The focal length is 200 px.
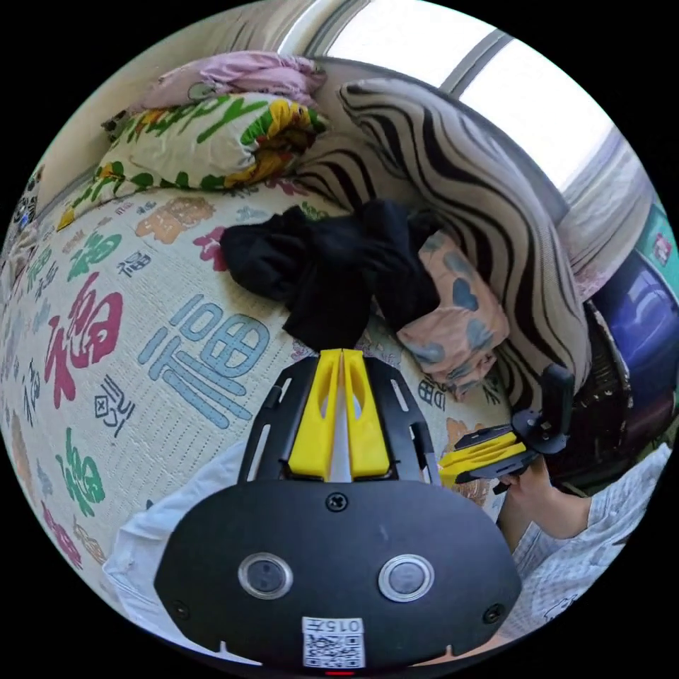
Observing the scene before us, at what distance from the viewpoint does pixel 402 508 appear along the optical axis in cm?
4.3

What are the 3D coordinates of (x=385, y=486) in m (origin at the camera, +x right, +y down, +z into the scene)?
(0.012, 0.041, 0.049)

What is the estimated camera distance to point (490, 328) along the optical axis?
359mm

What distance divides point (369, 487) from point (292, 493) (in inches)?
0.89

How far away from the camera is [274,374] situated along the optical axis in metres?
0.261

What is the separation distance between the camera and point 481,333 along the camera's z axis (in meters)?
0.355

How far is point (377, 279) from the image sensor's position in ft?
1.056

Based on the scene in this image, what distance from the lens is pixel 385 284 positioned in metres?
0.317

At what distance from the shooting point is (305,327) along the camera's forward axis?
11.68 inches

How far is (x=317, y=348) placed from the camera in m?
0.302

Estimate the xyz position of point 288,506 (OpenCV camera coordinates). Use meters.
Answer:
(-0.016, 0.045, 0.044)

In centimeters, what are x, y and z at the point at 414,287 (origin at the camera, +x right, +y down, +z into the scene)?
(12.3, -10.3, 32.3)

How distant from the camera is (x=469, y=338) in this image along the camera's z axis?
353mm
